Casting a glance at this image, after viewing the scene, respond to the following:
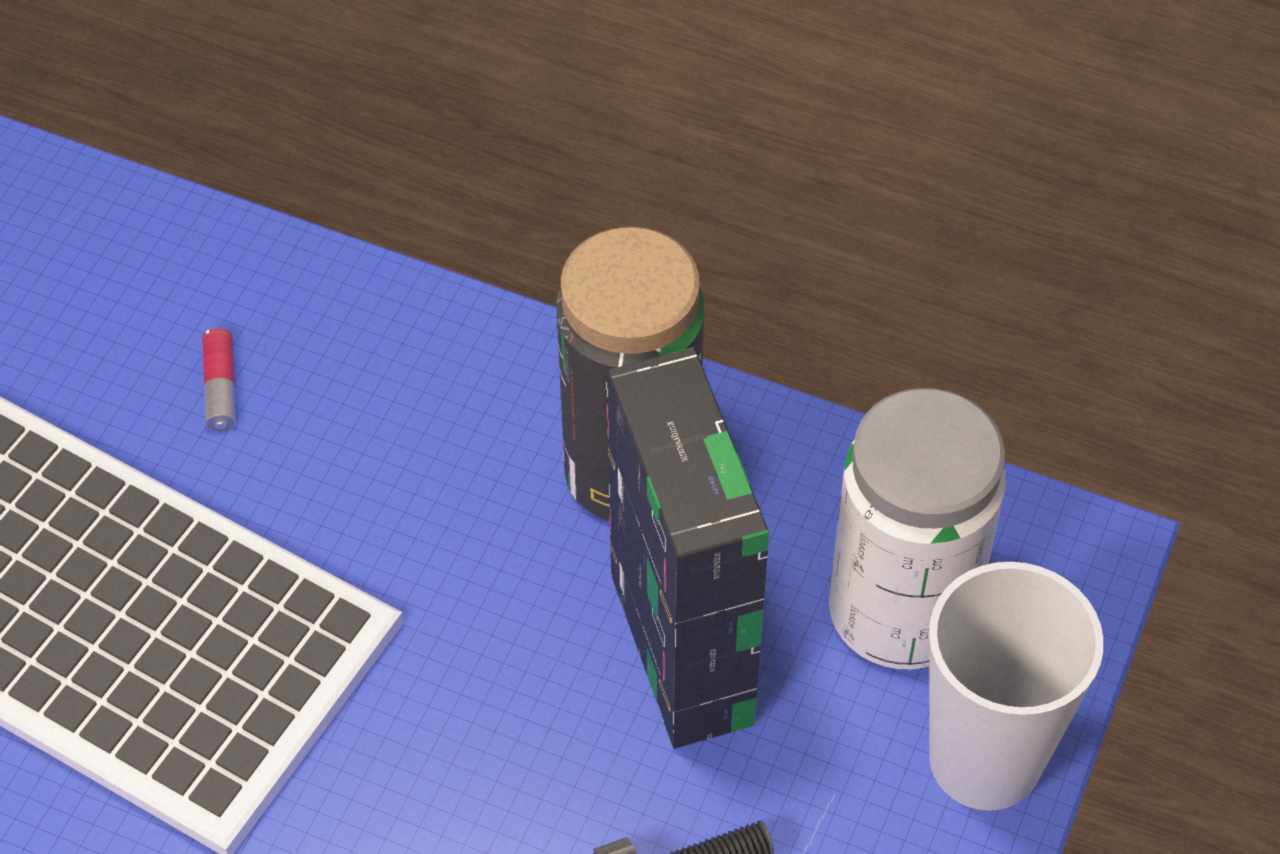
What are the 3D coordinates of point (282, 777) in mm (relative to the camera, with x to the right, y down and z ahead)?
(-150, 147, 1062)

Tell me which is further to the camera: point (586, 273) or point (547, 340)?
point (547, 340)

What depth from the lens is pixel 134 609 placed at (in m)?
1.10

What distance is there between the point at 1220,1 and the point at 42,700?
4.826 ft

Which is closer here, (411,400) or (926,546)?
(926,546)

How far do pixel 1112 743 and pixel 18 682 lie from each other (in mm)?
972

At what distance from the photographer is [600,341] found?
102.5cm

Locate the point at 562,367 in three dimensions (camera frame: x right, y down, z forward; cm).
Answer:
(-3.3, -2.5, 106.6)

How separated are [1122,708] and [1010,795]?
0.82m

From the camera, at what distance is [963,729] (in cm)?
99.9

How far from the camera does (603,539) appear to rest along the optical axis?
3.728ft

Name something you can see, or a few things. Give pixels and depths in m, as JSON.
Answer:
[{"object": "battery", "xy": [218, 380], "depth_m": 1.167}, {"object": "box", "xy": [685, 545], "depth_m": 0.946}]

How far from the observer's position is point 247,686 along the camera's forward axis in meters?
1.08

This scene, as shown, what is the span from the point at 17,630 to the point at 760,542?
0.35 meters

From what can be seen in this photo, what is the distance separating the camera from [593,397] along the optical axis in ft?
3.47

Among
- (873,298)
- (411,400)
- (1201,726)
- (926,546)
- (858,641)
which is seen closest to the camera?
(926,546)

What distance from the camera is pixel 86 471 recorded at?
1.14 m

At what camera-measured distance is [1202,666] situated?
1.86m
